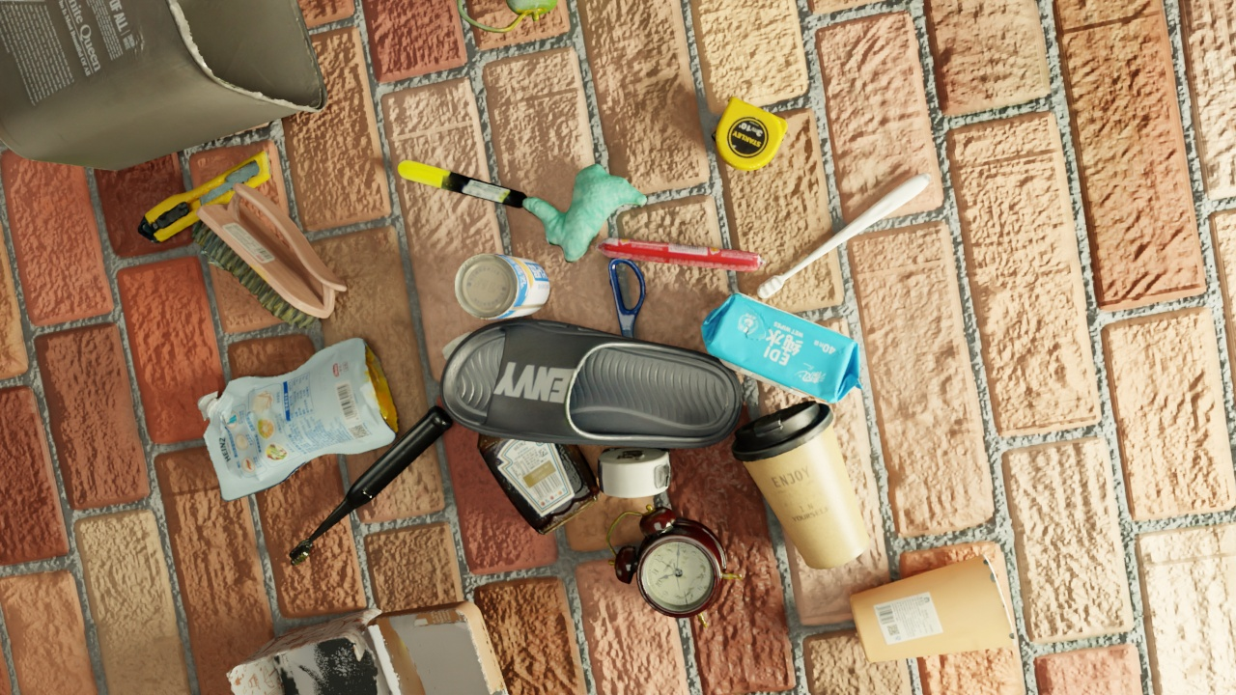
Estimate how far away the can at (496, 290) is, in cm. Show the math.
Edge pixels: (454, 287), (550, 286)
True size across the view ≈ 8.3 cm
Size in the image = √((550 - 454)² + (287 - 286)²) = 96 px
Focal length ≈ 890 px
Distance = focal length × true size / size in the image = 890 × 8.3 / 96 = 76.9 cm
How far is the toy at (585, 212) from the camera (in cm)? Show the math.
Edge pixels: (548, 243), (625, 178)
True size across the view ≈ 9.1 cm
Size in the image = √((625 - 548)² + (243 - 178)²) = 101 px
Distance = focal length × true size / size in the image = 890 × 9.1 / 101 = 80.2 cm
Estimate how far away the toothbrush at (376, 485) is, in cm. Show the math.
Edge pixels: (290, 562), (446, 412)
True size across the view ≈ 20.7 cm
Size in the image = √((446 - 290)² + (562 - 412)²) = 216 px
Distance = focal length × true size / size in the image = 890 × 20.7 / 216 = 85.3 cm
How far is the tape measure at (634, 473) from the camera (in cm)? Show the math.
Edge pixels: (597, 473), (671, 473)
True size across the view ≈ 6.7 cm
Size in the image = 671 - 597 = 74 px
Distance = focal length × true size / size in the image = 890 × 6.7 / 74 = 80.6 cm
